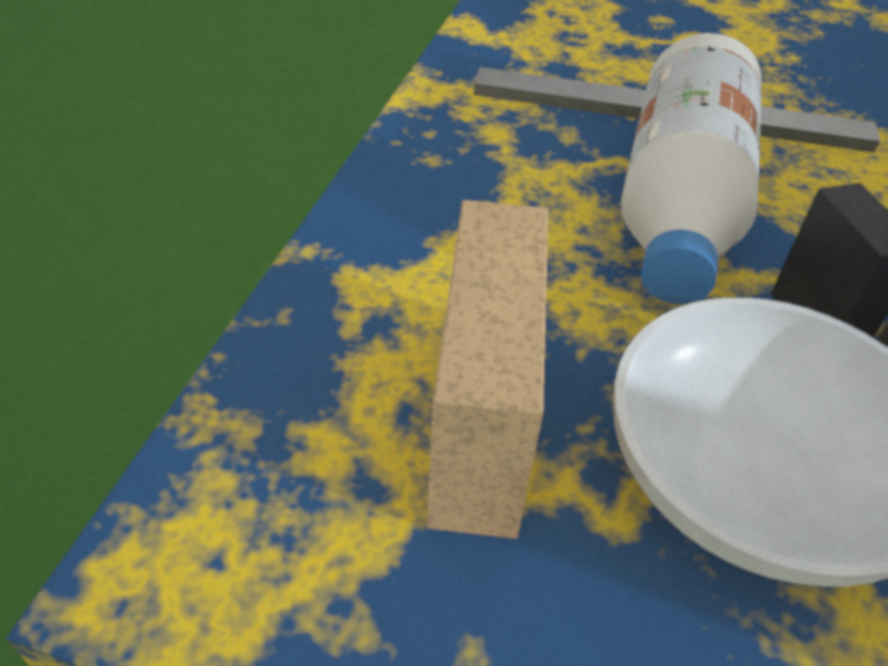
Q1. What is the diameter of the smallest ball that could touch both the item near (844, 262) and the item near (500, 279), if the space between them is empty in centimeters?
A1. 12.0 centimeters.

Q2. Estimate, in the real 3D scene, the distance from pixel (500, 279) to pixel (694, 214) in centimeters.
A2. 11.6 centimeters.

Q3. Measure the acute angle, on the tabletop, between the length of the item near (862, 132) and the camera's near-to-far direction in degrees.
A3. 80°.

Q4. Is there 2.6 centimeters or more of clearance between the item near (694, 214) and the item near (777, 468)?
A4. Nope.

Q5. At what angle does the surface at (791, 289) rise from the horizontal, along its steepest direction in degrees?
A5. 90°.

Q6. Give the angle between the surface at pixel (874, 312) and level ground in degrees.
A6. 90°.

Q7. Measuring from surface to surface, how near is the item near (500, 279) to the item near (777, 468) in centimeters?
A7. 2.9 centimeters.

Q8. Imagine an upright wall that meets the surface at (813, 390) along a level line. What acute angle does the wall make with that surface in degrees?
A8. 56°.

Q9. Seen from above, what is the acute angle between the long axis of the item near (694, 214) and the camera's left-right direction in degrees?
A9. 74°.

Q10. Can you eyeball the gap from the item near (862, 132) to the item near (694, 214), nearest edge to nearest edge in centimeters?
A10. 0.6 centimeters.

